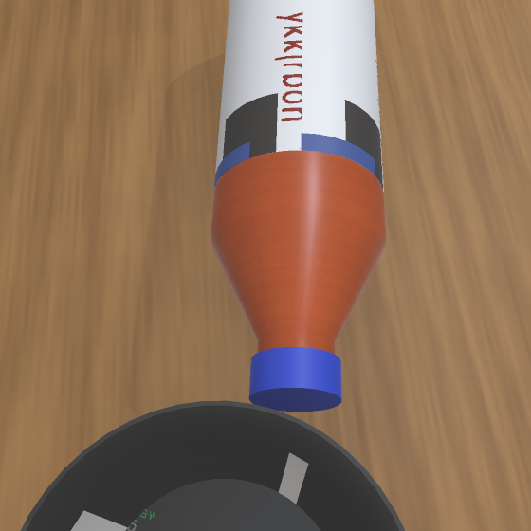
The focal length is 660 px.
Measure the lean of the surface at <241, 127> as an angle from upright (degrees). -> 47 degrees
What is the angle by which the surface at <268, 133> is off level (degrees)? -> 22 degrees
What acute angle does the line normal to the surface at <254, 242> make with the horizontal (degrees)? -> 47 degrees
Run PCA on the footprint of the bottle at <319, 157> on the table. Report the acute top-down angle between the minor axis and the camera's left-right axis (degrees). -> 2 degrees
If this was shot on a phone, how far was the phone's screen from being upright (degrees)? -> 64 degrees
